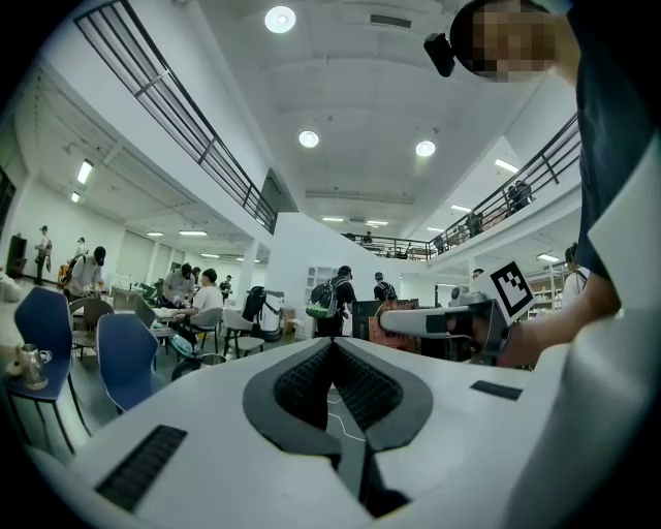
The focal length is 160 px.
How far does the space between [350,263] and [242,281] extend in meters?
3.34

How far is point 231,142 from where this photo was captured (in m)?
3.01

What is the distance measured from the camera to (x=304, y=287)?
4.85 metres

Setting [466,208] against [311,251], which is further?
[466,208]

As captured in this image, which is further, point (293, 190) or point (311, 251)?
point (293, 190)

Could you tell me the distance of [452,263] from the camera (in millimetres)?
4889

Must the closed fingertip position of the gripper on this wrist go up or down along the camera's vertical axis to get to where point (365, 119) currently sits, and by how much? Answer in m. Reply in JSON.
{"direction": "up", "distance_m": 4.481}

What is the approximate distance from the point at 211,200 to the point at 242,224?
115.5 cm

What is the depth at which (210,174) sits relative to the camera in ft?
8.39

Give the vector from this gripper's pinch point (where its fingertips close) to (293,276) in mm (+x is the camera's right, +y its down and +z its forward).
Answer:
(-1219, 396, 4858)

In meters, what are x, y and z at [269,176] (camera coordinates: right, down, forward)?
(-2.945, -4.115, 6.566)

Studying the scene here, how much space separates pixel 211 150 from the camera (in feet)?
7.81

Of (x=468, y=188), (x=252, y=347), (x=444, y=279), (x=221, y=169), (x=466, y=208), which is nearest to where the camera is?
(x=252, y=347)

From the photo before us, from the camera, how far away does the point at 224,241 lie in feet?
17.40

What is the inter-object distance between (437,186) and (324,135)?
5101mm

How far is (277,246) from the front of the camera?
529.3 cm

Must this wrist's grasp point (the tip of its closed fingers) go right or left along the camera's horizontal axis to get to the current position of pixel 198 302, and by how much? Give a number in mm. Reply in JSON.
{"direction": "left", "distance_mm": 1867}

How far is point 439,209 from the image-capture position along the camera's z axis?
22.573ft

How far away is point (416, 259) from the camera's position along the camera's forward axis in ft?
23.01

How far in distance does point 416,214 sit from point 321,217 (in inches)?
223.87

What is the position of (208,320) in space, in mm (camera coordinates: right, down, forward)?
(-1784, 847, 1841)

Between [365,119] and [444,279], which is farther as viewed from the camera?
[444,279]

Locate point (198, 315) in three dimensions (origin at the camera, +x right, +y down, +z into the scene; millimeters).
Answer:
(-1855, 746, 1739)

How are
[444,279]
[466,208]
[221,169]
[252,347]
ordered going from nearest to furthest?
[252,347]
[221,169]
[466,208]
[444,279]

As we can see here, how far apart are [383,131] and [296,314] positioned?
6.53 meters

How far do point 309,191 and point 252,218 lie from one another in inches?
177.39

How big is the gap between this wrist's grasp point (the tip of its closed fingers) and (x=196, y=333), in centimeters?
271.7
